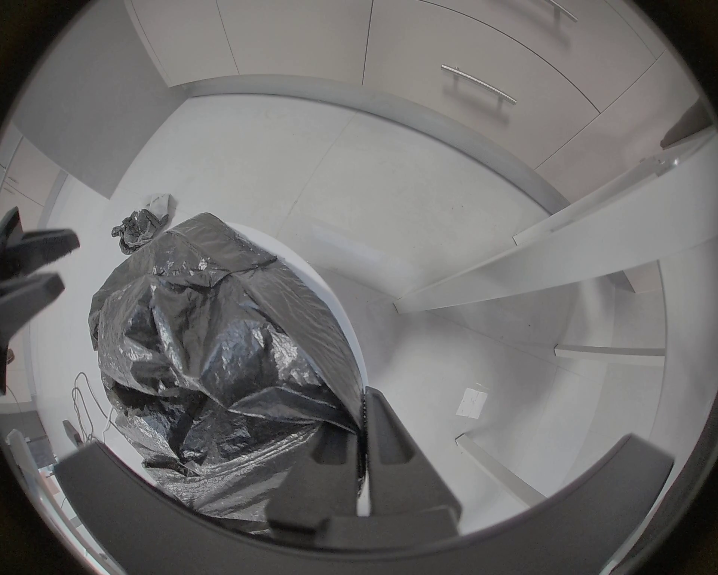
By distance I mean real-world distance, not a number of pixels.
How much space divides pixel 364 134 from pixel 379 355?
0.51 metres

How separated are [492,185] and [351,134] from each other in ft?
1.28

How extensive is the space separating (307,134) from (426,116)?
0.29 m

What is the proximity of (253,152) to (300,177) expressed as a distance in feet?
0.55

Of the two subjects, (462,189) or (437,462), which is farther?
(462,189)

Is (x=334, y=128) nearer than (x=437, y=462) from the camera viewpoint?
No

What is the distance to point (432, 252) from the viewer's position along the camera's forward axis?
1.224 feet

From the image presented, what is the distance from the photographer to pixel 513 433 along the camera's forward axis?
0.32 m

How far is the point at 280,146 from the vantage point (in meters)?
0.39

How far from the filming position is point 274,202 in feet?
1.21

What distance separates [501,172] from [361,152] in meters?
0.38

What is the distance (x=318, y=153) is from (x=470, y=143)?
36.9cm

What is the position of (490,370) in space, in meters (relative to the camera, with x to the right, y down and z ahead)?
(0.274, 0.169, 0.342)

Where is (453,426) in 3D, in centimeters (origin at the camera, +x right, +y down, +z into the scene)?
(19.1, 27.8, 32.0)

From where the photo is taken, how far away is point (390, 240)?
1.217ft

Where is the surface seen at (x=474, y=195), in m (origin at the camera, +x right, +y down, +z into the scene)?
(0.283, -0.228, 0.406)

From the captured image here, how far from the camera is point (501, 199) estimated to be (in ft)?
1.35

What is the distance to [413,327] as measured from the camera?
34.7 cm

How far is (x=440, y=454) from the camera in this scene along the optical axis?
12.16 inches

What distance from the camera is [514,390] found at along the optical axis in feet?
1.10
